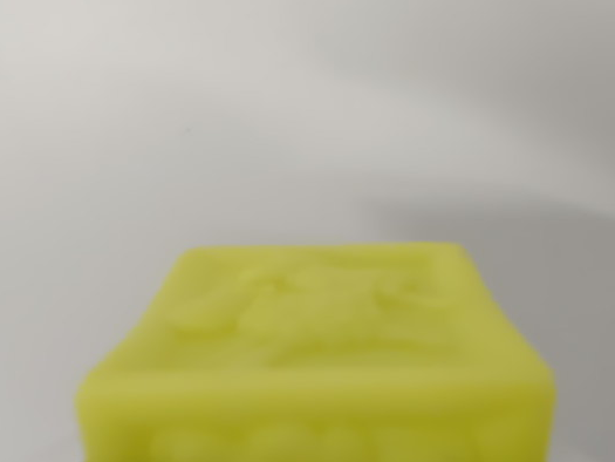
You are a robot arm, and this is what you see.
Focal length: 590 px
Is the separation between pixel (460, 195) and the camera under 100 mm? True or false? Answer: false
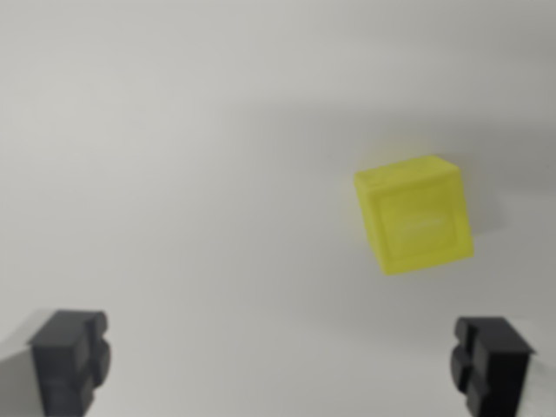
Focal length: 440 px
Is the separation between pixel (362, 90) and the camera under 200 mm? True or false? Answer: false
